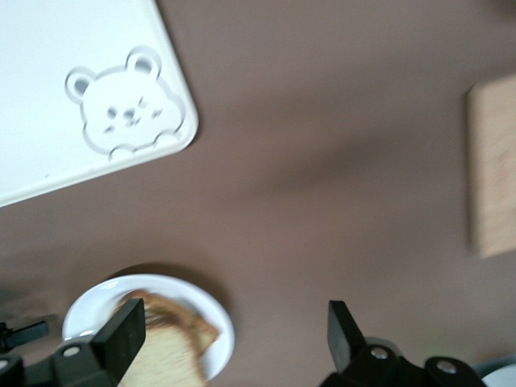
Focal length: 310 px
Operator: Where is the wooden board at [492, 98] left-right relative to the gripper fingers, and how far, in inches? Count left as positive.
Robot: -11.1
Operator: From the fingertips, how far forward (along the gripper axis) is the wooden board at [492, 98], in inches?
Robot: 8.3
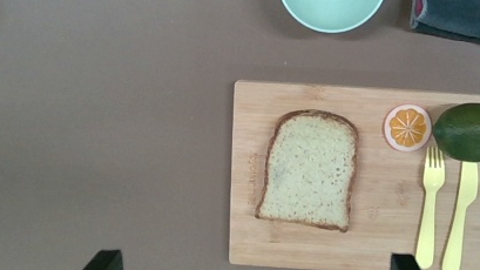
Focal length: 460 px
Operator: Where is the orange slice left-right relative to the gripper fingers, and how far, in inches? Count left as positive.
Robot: -6.1
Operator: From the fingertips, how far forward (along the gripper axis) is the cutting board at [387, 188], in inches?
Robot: 15.3
